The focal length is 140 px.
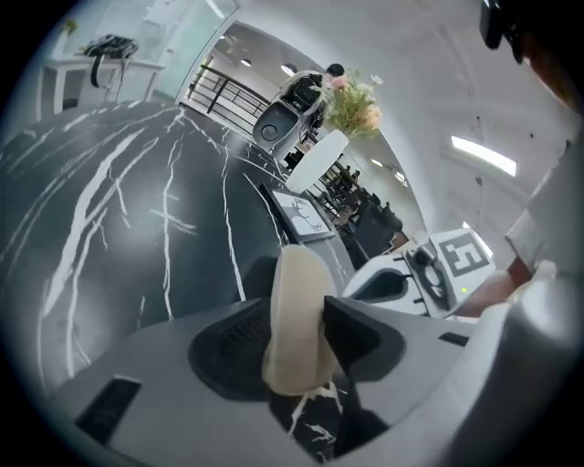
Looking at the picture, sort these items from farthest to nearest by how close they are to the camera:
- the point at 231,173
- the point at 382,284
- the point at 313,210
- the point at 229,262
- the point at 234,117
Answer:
1. the point at 234,117
2. the point at 313,210
3. the point at 231,173
4. the point at 382,284
5. the point at 229,262

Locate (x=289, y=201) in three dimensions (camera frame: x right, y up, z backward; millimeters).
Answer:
(-9, 75, -326)

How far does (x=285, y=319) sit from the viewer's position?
0.09 m

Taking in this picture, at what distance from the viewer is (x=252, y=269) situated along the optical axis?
0.16 m

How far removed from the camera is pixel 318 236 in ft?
1.02

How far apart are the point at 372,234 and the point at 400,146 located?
9.489 feet

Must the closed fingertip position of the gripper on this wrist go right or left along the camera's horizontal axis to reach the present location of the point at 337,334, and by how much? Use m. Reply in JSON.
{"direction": "right", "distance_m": 0.021}

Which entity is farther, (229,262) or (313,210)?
(313,210)

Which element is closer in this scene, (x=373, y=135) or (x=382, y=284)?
(x=382, y=284)

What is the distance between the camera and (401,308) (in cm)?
12.2

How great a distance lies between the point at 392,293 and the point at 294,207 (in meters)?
0.26

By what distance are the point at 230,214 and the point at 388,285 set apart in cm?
24.6

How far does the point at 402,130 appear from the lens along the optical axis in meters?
2.21

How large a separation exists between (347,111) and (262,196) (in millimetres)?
302

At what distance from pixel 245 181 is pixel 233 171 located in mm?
33

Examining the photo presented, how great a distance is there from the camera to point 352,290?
156 mm

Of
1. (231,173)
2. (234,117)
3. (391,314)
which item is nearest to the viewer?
(391,314)

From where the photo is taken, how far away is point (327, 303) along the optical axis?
92 millimetres

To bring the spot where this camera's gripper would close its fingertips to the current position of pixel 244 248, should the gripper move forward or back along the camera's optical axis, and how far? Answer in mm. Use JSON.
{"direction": "forward", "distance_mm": 59}

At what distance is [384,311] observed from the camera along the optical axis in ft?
0.20

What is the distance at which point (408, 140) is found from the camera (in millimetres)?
2326

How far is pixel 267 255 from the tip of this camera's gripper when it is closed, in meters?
0.09

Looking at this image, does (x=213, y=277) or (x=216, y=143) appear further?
(x=216, y=143)

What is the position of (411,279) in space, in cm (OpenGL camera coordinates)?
(15.1, -6.1, -13.8)

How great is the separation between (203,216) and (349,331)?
0.18 metres

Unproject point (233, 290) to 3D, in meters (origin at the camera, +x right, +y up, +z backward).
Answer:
(-0.062, -0.060, -0.127)

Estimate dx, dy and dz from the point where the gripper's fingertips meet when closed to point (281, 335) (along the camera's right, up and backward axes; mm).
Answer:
(-17, -20, 27)
